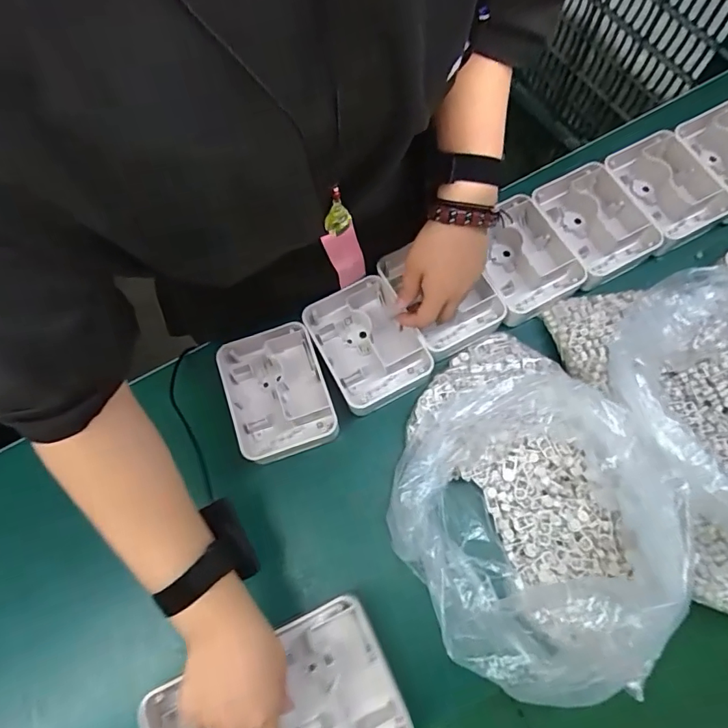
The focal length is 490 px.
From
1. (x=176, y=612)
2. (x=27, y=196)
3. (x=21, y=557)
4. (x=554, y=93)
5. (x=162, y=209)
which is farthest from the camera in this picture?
(x=554, y=93)

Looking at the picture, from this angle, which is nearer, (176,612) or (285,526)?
(176,612)

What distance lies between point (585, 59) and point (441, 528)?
920 millimetres

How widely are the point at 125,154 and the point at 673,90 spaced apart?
92.7 centimetres

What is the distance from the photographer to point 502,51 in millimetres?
366

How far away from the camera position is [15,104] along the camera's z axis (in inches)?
7.47

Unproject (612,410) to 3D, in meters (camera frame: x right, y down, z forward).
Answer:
(0.216, 0.040, 0.429)

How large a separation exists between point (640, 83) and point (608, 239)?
0.48m

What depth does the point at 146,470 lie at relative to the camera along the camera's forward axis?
375mm

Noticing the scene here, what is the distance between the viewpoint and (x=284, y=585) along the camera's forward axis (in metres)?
0.49

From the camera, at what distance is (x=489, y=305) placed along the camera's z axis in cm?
54.4

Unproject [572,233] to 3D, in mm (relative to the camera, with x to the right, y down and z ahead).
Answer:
(245, -153, 578)

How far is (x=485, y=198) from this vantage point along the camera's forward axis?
420mm

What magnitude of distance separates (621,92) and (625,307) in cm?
59.6

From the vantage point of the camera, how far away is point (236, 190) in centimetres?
26.5

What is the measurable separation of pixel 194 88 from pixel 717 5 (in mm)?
839

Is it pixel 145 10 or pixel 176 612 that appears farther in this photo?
pixel 176 612

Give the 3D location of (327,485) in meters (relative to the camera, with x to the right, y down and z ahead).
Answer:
(-0.039, 0.130, 0.529)

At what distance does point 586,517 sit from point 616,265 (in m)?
0.30

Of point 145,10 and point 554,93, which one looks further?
point 554,93

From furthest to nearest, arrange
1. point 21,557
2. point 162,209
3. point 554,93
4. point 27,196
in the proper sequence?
1. point 554,93
2. point 21,557
3. point 162,209
4. point 27,196

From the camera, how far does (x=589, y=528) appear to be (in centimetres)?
46.1

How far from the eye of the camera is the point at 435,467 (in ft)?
1.47
